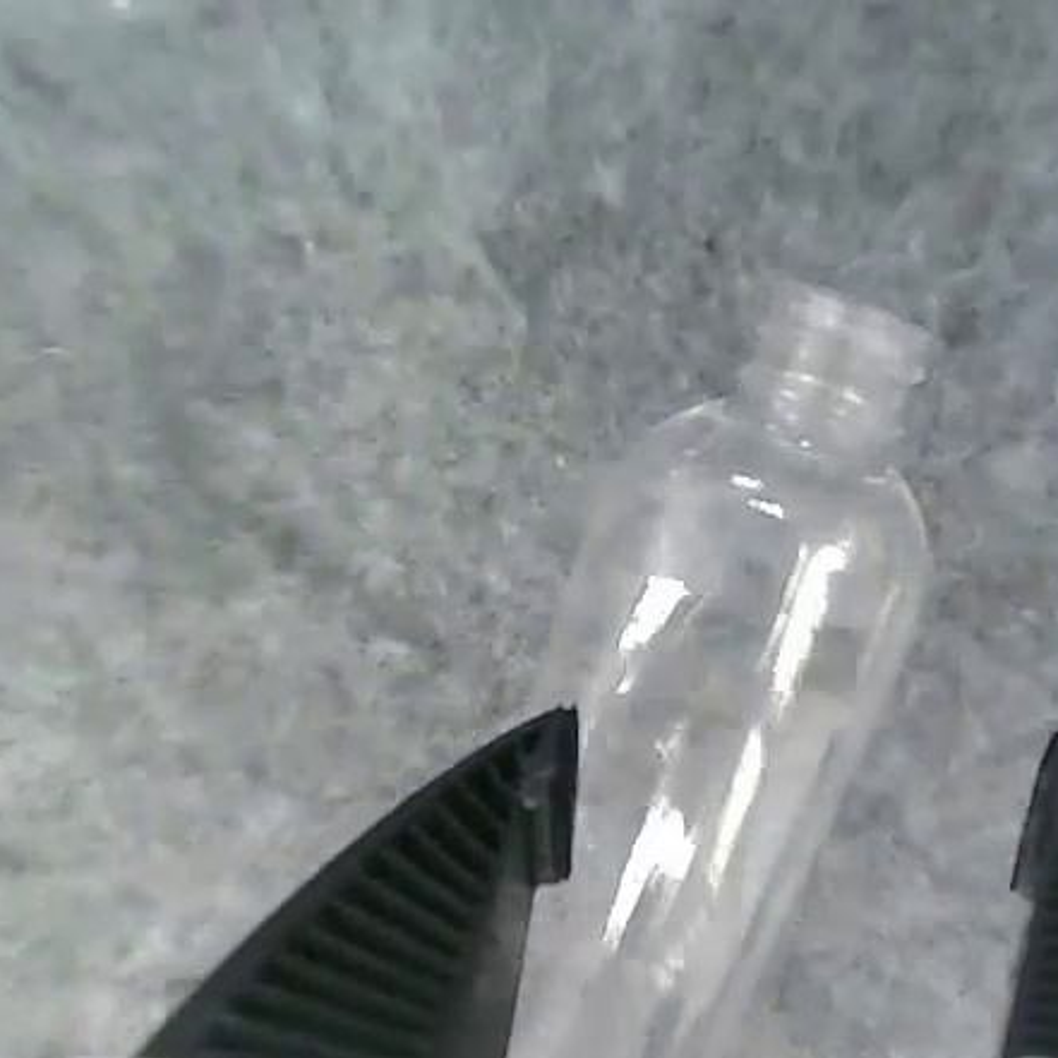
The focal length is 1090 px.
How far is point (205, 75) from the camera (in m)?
0.132
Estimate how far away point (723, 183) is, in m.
0.134
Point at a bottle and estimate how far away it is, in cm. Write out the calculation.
Pixel: (747, 586)
Endpoints: (539, 678), (844, 782)
Size in pixels = sqrt((844 - 539)**2 + (782 - 678)**2) = 322 px
Physical size ~ 4.8 cm
Distance from the camera = focal length * physical size / size in pixels = 1090 * 4.8 / 322 = 16.2 cm
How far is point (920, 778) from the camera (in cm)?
16.3
